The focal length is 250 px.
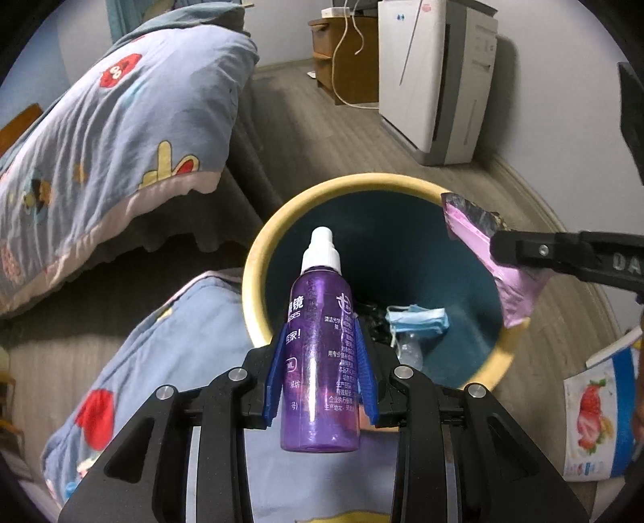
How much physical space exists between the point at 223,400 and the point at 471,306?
0.283 meters

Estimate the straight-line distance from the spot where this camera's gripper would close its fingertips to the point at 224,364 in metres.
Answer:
0.112

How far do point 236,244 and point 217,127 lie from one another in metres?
0.350

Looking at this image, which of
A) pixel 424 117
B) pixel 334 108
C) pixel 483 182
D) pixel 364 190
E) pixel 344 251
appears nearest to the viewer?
pixel 364 190

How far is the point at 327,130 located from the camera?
0.897 m

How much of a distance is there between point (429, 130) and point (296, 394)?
2.545 feet

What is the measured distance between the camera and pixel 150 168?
0.614 ft

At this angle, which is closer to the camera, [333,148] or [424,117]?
[424,117]

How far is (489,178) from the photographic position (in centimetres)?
67.3

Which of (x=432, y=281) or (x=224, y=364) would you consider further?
(x=432, y=281)

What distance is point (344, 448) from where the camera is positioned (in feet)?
0.227

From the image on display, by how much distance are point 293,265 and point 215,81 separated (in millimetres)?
218

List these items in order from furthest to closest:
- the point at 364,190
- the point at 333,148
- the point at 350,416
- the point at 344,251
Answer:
the point at 333,148 > the point at 344,251 > the point at 364,190 > the point at 350,416

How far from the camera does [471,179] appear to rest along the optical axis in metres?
0.672

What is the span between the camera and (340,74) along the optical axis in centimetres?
92.1

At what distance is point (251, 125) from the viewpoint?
0.511 meters

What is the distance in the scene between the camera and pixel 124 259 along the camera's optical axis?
582 millimetres

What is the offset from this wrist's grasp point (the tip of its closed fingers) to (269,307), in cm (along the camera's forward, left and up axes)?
(7.6, 4.5, -0.1)

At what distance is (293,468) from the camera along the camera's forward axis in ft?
0.459

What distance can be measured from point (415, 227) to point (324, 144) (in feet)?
2.198

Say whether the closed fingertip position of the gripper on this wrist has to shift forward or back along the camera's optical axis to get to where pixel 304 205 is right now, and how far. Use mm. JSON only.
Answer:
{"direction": "forward", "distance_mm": 125}

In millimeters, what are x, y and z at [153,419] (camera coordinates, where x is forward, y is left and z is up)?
(49, 49, -45)

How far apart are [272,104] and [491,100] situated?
1.122 metres

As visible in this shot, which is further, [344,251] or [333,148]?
[333,148]

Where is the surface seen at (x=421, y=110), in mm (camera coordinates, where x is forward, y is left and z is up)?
(598, -300, 468)

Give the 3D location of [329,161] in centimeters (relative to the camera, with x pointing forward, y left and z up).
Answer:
(75.5, -2.4, 33.9)

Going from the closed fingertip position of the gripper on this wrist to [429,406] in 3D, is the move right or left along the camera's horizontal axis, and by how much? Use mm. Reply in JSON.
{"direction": "right", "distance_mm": 31}
